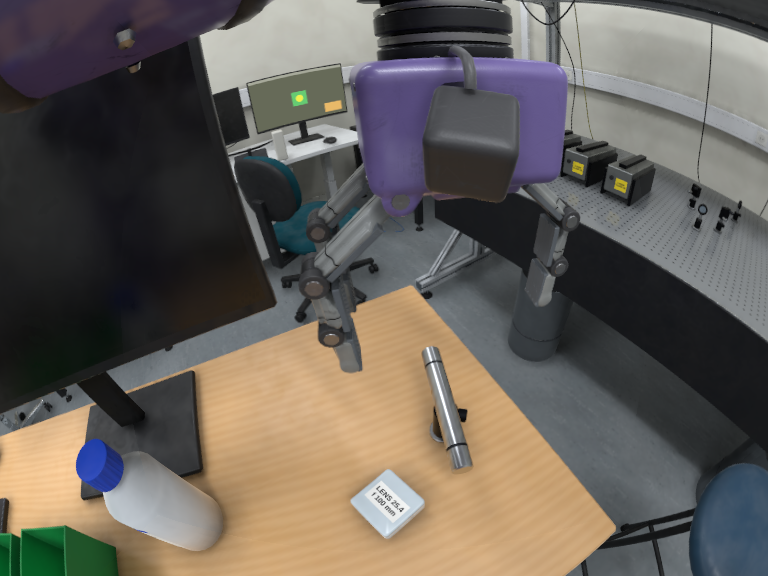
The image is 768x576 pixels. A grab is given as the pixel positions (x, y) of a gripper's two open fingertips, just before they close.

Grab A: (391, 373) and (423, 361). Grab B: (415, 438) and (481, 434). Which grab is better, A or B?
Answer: B

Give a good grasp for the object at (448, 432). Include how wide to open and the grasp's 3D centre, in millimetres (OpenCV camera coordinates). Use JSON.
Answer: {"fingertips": [[415, 412], [468, 411]], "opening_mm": 55, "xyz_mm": [60, 127, 322]}

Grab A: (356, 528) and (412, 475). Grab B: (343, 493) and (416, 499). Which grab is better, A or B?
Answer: A

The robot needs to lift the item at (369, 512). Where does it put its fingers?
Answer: [[360, 529], [415, 481]]

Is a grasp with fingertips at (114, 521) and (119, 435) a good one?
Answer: Yes

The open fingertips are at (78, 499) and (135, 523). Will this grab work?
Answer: No

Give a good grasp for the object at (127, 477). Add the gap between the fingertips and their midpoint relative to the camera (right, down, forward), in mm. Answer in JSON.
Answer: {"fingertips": [[100, 515], [139, 444]], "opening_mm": 75, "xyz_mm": [-211, 153, 177]}

